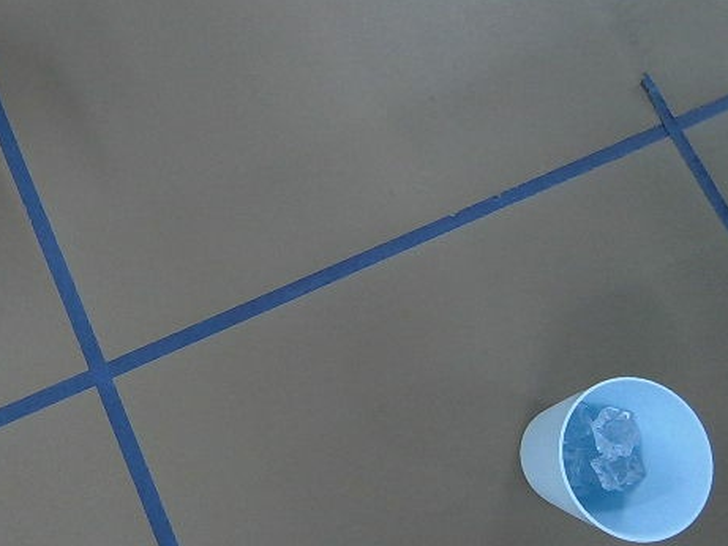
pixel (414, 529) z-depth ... 42cm
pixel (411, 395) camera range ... 44cm
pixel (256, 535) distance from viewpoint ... 41cm
